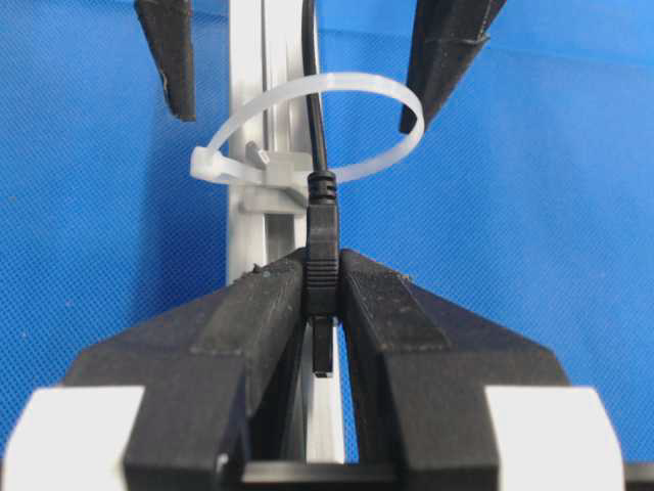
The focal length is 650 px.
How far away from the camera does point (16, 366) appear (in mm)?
180

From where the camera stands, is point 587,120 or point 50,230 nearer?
point 50,230

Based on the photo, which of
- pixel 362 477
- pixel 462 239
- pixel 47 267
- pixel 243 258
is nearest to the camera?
pixel 362 477

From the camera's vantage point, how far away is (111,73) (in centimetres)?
23.0

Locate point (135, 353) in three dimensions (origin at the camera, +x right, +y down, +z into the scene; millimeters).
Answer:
(-21, 13, 76)

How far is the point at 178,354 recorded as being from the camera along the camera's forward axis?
76 millimetres

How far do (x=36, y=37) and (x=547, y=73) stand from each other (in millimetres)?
197

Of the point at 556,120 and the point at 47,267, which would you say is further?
the point at 556,120

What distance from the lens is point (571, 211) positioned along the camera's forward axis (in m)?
0.235

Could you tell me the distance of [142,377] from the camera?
0.072 meters

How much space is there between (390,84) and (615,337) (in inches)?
4.96

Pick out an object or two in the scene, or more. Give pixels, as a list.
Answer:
- wire (322, 215)

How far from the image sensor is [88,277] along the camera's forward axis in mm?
195

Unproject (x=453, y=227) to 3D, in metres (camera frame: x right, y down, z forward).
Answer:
(0.048, -0.005, 0.224)

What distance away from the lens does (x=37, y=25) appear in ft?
0.766

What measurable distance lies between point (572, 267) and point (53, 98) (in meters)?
0.187

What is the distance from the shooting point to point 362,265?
0.136 meters

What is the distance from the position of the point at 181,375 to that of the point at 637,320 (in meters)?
0.193
